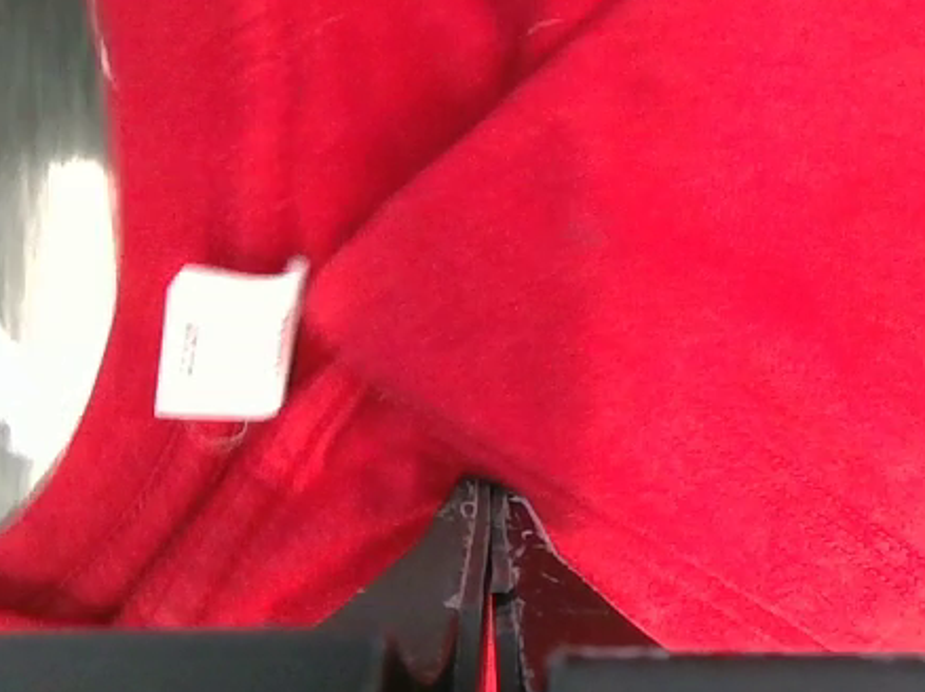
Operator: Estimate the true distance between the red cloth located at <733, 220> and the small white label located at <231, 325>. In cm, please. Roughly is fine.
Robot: 8 centimeters
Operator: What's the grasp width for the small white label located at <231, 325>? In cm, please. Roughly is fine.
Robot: 2 centimeters
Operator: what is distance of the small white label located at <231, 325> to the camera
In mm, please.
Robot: 131 millimeters
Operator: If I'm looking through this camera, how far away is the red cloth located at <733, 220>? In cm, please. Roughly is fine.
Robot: 13 centimeters
